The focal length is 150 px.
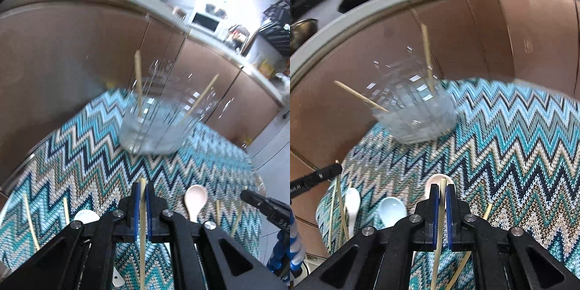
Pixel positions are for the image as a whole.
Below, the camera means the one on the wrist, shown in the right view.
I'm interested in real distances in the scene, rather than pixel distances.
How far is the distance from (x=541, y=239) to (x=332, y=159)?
0.55 metres

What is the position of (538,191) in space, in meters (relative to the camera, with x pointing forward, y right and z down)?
(0.160, 0.138, 0.062)

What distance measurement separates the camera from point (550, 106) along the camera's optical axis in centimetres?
23.0

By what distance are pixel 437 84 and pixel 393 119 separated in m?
0.10

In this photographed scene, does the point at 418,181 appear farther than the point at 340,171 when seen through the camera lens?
Yes

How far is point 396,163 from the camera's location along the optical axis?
0.30 metres

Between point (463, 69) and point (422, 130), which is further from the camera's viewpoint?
point (463, 69)

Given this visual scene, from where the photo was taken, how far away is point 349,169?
1.155 feet

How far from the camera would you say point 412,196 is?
0.24m

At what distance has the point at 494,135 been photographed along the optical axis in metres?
0.25

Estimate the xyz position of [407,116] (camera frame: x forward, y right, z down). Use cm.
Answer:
(25.1, -4.6, -4.9)

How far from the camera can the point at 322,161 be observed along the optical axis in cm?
38.6

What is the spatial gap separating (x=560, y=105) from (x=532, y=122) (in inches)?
3.48

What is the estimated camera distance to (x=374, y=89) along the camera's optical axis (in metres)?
0.41

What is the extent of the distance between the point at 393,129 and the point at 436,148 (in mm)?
91

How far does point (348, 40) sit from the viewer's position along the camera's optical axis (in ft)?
0.95

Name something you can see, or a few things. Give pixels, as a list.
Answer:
- chopstick (440, 232)

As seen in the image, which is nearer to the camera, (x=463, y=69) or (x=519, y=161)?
(x=519, y=161)
